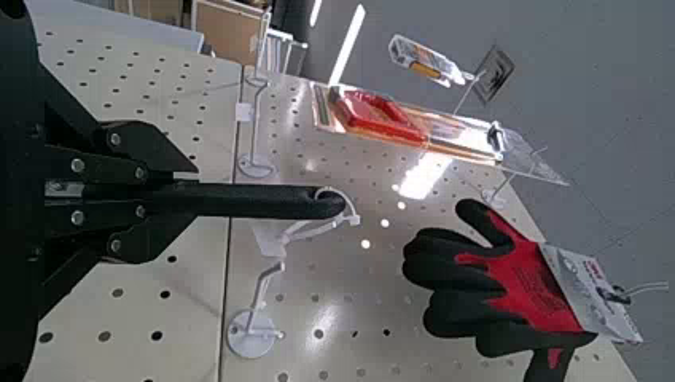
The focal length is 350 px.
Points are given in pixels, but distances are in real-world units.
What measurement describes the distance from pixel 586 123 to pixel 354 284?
1575 millimetres

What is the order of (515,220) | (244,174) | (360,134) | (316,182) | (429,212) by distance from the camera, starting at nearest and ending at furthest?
(360,134)
(244,174)
(316,182)
(429,212)
(515,220)

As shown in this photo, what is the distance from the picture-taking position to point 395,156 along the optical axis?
0.47 metres

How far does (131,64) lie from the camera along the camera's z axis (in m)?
0.40

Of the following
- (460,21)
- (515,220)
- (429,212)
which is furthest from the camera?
(460,21)

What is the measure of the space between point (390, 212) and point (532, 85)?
1.66 metres

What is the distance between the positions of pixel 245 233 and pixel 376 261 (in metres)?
0.12

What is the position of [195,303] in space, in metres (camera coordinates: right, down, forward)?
(-0.102, 0.078, 0.242)

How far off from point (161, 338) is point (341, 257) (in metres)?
0.15

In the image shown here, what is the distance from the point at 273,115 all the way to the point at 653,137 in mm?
1443

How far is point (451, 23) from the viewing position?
7.302 feet

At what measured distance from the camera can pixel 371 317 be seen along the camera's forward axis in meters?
0.28

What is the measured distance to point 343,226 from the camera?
13.54 inches

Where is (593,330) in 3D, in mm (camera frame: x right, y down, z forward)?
(175, 95, 236)

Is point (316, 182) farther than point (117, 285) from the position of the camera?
Yes

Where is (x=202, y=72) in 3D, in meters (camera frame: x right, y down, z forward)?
(-0.176, -0.157, 0.444)

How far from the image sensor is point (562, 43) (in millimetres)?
1561

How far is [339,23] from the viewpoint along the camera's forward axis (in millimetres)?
3370

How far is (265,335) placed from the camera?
0.792 ft

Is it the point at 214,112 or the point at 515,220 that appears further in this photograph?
the point at 515,220

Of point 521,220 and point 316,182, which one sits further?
point 521,220

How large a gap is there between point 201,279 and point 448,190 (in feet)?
1.06

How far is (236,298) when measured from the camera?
255 millimetres
